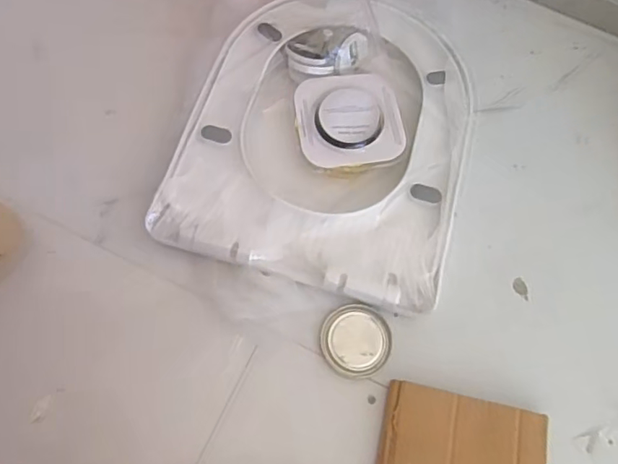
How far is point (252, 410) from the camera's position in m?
0.605

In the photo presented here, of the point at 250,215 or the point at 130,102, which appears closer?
the point at 250,215

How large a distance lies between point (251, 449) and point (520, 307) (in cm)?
33.8

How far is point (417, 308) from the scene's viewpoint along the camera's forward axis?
613 millimetres

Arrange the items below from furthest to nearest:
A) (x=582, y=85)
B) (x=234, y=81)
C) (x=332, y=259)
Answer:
1. (x=582, y=85)
2. (x=234, y=81)
3. (x=332, y=259)

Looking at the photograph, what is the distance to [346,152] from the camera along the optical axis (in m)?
0.670

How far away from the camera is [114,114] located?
70.9 centimetres

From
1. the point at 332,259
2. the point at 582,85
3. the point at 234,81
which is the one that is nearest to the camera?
the point at 332,259

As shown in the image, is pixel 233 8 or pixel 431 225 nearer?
pixel 431 225

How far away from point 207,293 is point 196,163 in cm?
15.1

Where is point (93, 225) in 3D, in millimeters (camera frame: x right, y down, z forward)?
(-255, -9, 660)

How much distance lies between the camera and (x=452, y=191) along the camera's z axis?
0.655 metres

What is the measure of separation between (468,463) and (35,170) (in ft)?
1.938

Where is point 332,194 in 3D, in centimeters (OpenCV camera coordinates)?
(2.7, -4.4, 65.3)

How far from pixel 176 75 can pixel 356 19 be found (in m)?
0.246

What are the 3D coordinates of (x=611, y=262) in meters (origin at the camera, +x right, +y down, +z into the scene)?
(0.362, 0.036, 0.672)

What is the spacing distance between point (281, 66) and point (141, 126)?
0.639ft

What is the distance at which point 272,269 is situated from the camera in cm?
63.0

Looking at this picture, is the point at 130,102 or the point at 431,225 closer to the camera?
the point at 431,225

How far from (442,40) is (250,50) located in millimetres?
256

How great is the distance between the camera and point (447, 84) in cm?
71.1

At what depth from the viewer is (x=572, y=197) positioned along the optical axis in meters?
0.699

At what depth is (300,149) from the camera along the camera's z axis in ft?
2.215
